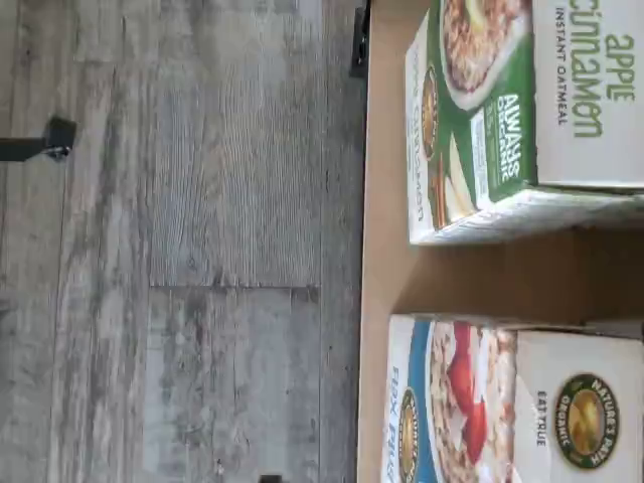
Q1. How far from the camera would you say the surface at (x=231, y=297) is?
A1. 18.7 in

Q2. Give me the depth of the surface at (x=160, y=447).
A2. 18.2 in

Q3. From the camera, how far is the surface at (x=209, y=104)?
A3. 19.4 in

Q4. At what distance from the camera does the surface at (x=197, y=285) appear?
A4. 18.8 in

Q5. what depth is the surface at (x=259, y=71) at
A5. 19.6 in

